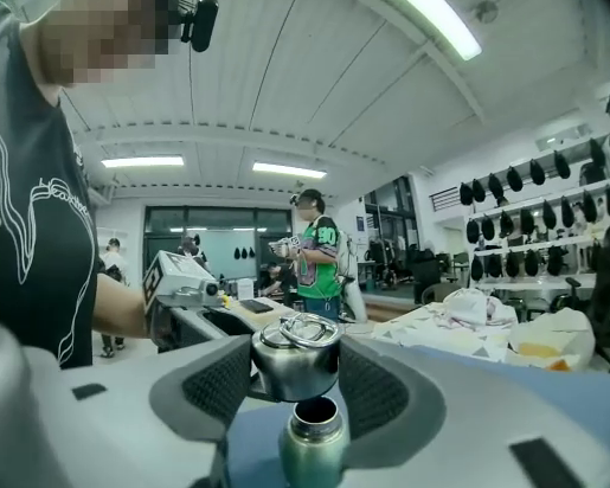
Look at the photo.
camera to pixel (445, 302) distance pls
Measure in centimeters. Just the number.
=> 89.0
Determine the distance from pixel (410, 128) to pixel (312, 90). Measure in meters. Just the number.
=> 1.544
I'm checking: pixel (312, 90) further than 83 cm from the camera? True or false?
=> True
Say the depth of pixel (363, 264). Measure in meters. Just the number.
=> 4.865
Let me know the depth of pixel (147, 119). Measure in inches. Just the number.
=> 55.8
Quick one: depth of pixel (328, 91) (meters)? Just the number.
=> 1.598
